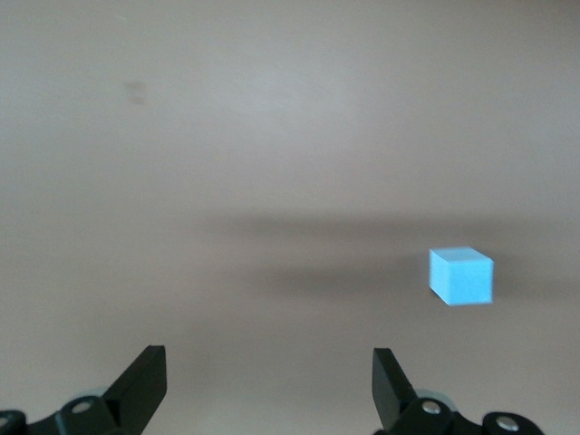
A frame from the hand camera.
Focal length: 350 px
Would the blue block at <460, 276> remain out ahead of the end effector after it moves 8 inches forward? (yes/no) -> Yes
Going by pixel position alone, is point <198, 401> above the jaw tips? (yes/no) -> No
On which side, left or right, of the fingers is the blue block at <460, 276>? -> right
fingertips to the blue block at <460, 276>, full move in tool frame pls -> Right: 9.0 inches / down: 1.4 inches / forward: 11.3 inches
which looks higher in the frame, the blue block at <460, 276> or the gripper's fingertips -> The blue block at <460, 276>
